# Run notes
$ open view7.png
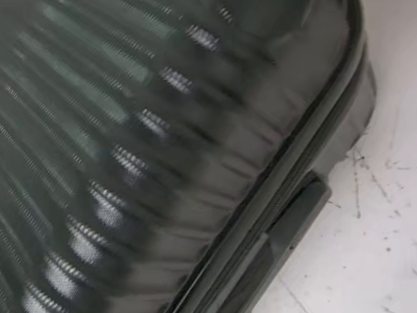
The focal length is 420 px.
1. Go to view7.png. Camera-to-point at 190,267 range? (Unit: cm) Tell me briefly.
Somewhere near 22.7 cm.
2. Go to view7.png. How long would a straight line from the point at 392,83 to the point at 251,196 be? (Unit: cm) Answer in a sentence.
The distance is about 18.0 cm.
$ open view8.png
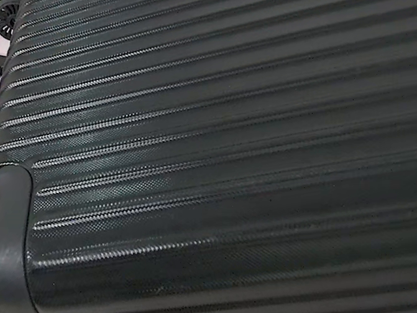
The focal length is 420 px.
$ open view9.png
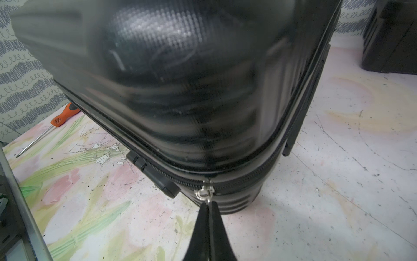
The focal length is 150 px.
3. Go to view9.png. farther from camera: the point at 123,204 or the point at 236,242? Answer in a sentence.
I think the point at 123,204.
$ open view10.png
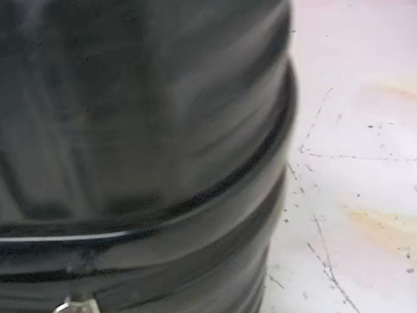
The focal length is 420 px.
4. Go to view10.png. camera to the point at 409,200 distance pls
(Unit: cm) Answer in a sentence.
I'd say 29.0 cm.
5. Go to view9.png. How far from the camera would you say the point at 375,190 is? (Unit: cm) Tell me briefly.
Approximately 17.8 cm.
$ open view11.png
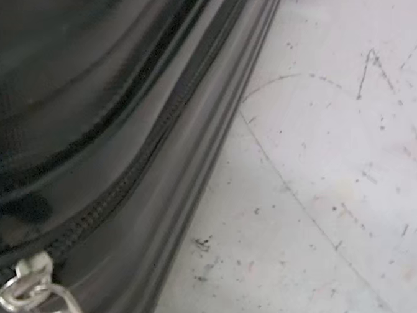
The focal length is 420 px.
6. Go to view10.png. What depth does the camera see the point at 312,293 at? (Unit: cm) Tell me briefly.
Close to 25.3 cm.
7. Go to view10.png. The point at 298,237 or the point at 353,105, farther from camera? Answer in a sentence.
The point at 353,105, it's more distant.
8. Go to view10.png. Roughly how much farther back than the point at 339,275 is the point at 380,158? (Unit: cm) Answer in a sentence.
Depth difference is 5.1 cm.
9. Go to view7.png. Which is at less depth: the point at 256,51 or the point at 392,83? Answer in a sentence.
That would be the point at 256,51.
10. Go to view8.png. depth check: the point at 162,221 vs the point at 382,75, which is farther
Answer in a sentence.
The farther one is the point at 382,75.
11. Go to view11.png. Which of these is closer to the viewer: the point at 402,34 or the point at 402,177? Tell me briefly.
The point at 402,177, I think.
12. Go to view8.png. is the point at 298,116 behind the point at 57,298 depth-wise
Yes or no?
Yes
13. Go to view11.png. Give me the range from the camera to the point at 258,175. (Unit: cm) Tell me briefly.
Estimated at 28.3 cm.
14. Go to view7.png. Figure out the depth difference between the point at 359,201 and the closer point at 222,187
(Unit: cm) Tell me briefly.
About 14.4 cm.
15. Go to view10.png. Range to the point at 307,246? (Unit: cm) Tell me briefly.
27.0 cm.
